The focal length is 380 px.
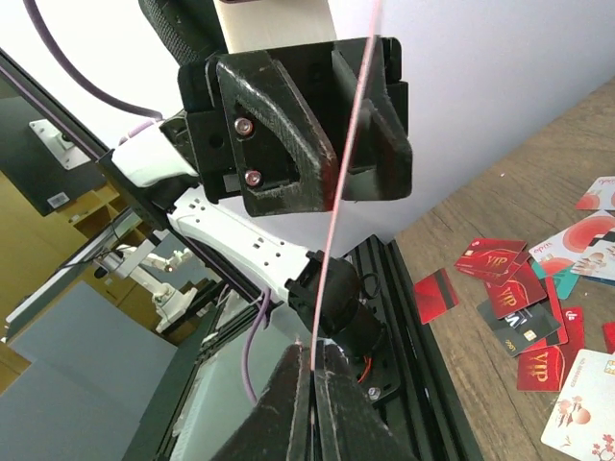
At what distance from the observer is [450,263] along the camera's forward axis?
1.750ft

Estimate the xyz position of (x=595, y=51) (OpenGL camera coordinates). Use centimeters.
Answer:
(48.8, 30.2, -62.6)

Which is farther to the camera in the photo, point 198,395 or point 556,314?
point 198,395

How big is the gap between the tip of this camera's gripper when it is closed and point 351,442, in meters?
0.041

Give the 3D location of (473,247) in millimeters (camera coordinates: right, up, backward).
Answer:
(233, -23, -520)

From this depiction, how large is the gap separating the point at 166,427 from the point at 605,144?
0.923 m

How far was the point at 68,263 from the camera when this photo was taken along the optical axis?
0.744 meters

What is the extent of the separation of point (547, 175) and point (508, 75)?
0.231 metres

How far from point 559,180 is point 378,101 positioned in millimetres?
495

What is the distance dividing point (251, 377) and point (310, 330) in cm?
29.0

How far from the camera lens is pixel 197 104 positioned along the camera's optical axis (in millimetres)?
164

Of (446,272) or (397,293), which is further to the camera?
(397,293)

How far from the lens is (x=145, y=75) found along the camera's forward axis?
0.659 m

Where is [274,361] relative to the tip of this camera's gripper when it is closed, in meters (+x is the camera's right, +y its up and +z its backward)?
(-0.059, -0.205, -0.588)

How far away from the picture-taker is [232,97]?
0.476 feet

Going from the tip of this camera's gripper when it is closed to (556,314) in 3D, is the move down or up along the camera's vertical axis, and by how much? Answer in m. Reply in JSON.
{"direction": "down", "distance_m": 0.046}

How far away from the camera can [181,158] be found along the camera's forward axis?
1.190 feet

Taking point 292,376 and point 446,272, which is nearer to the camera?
point 292,376

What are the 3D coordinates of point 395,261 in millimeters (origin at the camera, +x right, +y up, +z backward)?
(158, -55, -659)

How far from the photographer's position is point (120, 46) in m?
0.641

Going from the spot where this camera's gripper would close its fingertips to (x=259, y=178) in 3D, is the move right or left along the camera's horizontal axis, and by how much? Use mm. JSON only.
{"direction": "left", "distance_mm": 21}

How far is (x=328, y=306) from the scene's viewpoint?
444 mm

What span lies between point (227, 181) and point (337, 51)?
0.078 m

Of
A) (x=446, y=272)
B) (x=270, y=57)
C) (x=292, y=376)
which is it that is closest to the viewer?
(x=292, y=376)

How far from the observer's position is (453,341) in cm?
42.4

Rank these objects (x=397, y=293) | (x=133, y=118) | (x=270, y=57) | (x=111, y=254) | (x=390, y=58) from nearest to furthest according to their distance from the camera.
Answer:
(x=270, y=57) → (x=390, y=58) → (x=397, y=293) → (x=133, y=118) → (x=111, y=254)

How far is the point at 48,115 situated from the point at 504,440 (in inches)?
32.95
